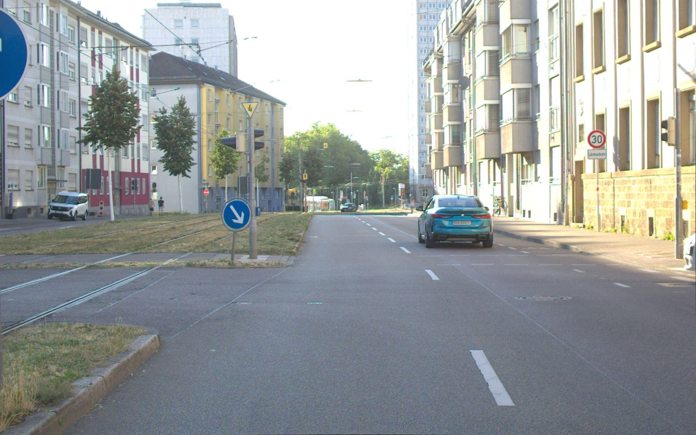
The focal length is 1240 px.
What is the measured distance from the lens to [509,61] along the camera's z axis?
63.1m

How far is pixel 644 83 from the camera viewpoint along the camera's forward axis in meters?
36.3

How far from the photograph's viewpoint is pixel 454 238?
107 ft

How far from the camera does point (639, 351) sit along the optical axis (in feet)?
39.0

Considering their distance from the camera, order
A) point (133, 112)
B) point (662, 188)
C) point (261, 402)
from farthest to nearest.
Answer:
point (133, 112) > point (662, 188) > point (261, 402)

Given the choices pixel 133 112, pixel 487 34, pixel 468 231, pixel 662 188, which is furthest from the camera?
pixel 487 34

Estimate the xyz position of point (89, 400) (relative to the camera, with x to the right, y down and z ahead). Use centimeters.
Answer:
(-168, 122, 817)

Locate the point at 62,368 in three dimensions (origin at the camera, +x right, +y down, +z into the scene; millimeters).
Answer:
(-2173, 1183, 9531)

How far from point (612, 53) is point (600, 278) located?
69.7 feet

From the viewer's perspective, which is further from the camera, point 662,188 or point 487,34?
point 487,34

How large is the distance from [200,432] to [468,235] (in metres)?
24.8

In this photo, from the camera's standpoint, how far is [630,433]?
7934 millimetres

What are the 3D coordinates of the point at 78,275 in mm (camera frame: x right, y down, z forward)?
(-4663, 1081, 21703)

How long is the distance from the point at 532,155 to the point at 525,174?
6.71 feet

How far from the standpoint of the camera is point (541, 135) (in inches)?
2106

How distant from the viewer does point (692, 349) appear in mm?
12010

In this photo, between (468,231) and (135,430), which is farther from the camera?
(468,231)

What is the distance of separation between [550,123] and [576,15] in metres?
6.71

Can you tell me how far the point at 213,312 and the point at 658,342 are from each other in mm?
5371

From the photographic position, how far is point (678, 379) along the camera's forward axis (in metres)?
10.1

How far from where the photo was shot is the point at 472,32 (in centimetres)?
7999

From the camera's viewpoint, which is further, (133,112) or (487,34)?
(487,34)

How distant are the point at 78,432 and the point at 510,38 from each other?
5682 cm
